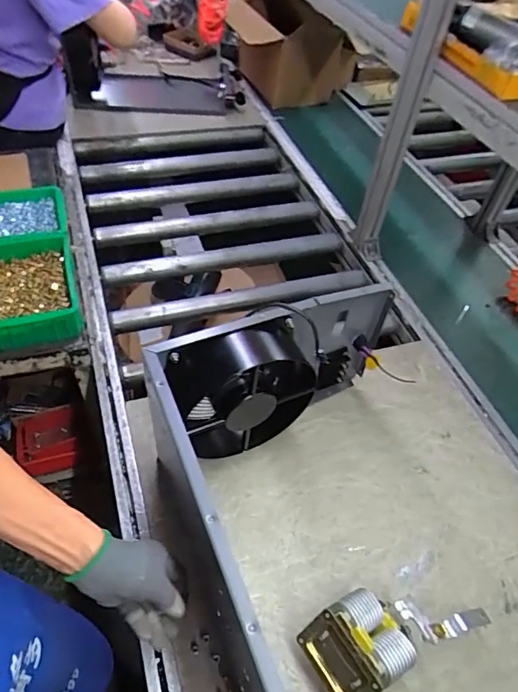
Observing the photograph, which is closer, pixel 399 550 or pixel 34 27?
pixel 399 550

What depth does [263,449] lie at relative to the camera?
2.560ft

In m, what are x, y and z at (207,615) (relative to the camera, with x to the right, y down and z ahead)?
(-0.068, 0.353, 0.599)

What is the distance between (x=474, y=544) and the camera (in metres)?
0.70

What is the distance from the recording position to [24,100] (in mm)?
1263

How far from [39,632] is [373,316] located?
0.60 meters

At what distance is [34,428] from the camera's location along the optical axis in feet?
3.69

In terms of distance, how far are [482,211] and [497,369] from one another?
0.49 metres

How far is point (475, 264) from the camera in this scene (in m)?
1.18

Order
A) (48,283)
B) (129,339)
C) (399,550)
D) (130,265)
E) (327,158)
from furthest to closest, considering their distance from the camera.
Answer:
(327,158)
(129,339)
(130,265)
(48,283)
(399,550)

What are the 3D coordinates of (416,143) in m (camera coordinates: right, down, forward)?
(0.484, -0.615, 1.559)

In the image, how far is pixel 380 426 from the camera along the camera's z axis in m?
0.83

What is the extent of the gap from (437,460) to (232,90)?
1.31 metres

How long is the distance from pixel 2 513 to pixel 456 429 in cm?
70.6

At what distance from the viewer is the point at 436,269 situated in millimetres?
1168

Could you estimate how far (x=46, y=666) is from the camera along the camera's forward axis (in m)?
0.48

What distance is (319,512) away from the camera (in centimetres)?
71.9

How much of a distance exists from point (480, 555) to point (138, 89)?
1.65 meters

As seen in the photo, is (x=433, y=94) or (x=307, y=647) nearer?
(x=307, y=647)

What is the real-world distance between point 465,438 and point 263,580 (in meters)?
0.42

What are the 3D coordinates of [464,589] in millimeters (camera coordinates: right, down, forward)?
(287, 342, 656)

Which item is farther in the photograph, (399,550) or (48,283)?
(48,283)

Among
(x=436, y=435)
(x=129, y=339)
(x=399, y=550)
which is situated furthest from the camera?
(x=129, y=339)
